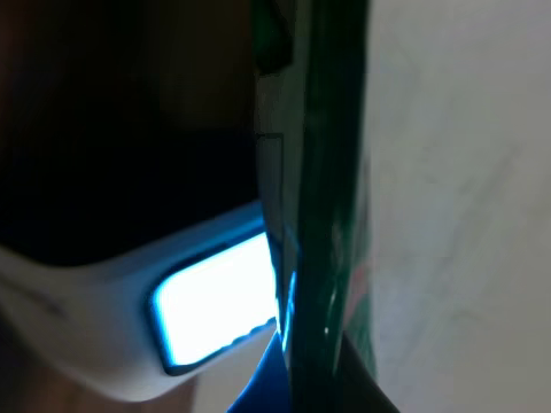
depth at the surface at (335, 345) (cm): 7
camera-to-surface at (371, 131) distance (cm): 20
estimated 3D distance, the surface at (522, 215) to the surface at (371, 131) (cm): 8
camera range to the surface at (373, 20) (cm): 18
